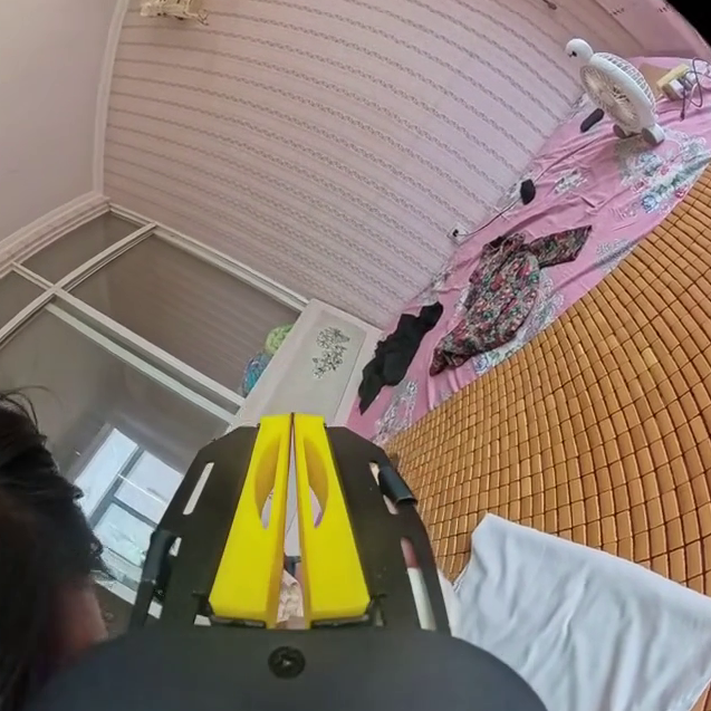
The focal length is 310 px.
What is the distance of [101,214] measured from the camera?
1.710m

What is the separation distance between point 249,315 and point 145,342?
73.9cm

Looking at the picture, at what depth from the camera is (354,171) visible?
153.6cm

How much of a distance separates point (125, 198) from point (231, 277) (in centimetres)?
104.1

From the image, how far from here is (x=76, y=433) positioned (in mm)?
970

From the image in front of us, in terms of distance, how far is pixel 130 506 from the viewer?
953 mm

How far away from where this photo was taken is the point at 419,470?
794 millimetres

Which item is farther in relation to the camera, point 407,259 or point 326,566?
point 407,259

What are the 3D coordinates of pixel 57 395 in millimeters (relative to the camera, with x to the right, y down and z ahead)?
(-1353, 121, 1002)

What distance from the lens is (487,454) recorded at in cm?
61.0

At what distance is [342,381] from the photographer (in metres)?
1.647

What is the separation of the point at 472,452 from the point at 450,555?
228 millimetres

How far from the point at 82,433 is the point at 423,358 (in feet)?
4.908

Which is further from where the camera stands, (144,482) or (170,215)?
(170,215)

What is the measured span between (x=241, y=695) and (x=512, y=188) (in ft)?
5.648

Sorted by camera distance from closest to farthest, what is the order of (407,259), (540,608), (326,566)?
(326,566) → (540,608) → (407,259)

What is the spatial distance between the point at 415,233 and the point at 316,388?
991mm

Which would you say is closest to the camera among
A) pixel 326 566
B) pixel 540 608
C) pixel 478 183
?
pixel 326 566

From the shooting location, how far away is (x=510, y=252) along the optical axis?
37.73 inches

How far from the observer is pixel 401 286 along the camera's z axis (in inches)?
74.00

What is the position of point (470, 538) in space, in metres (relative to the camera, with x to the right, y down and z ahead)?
(0.224, 0.315, 0.494)

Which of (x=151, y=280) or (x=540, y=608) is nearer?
(x=540, y=608)

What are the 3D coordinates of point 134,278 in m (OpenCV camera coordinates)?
(-1.315, -0.537, 1.603)
